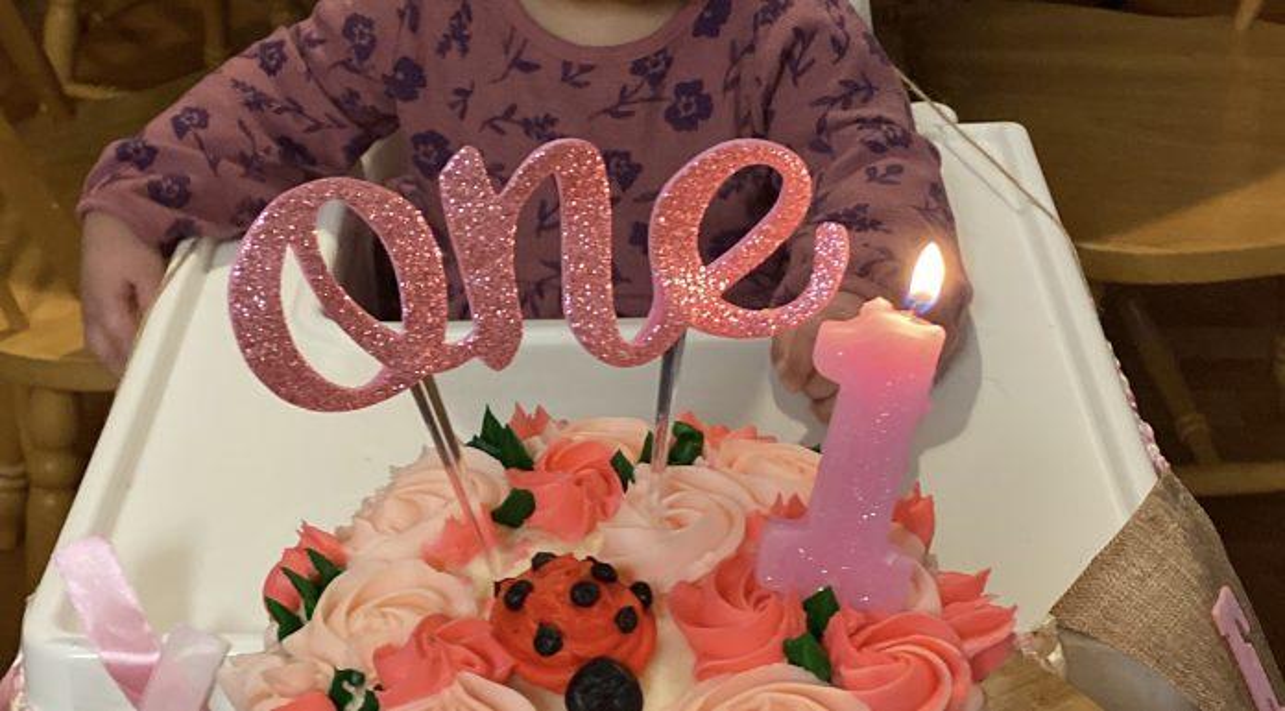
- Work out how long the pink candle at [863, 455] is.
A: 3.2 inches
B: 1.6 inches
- A
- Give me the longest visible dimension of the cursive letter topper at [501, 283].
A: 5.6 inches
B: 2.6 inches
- A
